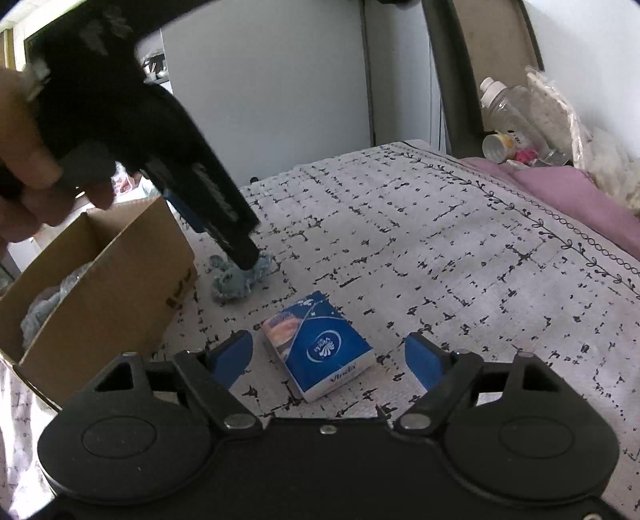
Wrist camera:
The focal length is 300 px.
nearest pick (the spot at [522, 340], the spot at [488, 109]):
spot at [522, 340]
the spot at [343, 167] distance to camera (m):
0.433
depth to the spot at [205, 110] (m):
1.080
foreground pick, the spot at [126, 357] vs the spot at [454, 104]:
spot at [126, 357]
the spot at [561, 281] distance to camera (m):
0.209
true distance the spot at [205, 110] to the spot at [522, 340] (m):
1.332
